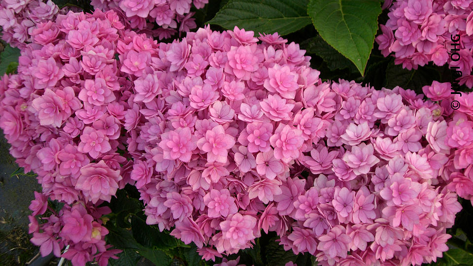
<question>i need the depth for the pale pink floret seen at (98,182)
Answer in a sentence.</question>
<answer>The pale pink floret seen at (98,182) is at a depth of 43.8 cm.</answer>
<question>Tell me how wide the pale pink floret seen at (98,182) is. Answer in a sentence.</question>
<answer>The true width of the pale pink floret seen at (98,182) is 3.8 cm.</answer>
